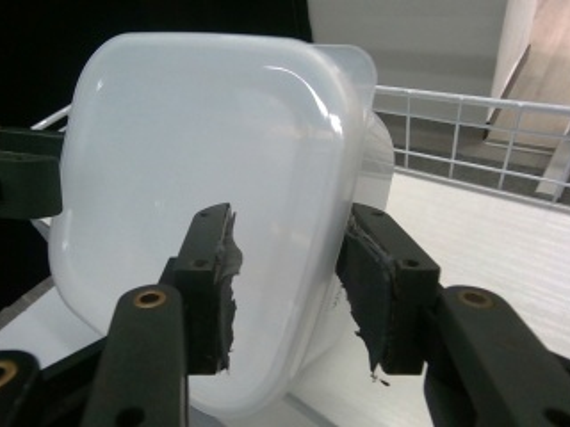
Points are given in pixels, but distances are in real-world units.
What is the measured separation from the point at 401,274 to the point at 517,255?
0.14 meters

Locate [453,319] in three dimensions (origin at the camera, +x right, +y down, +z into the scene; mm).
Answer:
(28, 18, 68)

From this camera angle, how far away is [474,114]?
5.372ft

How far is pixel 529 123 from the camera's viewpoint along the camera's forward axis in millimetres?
1649

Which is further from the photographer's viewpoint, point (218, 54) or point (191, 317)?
point (218, 54)

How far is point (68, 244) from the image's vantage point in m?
0.17

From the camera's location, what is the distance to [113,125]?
0.536 ft

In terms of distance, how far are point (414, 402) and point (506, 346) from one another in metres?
0.10

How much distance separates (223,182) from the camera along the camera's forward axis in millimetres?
137

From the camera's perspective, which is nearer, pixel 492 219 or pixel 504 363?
pixel 504 363

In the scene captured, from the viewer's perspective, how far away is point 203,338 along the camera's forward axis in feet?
0.25

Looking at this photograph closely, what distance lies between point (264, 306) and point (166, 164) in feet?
0.23

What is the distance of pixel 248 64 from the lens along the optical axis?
0.13 meters

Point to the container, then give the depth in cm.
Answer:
[207, 178], 14.4 cm

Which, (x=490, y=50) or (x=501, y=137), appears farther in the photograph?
(x=501, y=137)

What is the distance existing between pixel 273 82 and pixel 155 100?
63 mm

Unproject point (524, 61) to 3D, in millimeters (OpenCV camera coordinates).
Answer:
(1172, -749, 1984)

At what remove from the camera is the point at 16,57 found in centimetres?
76.8
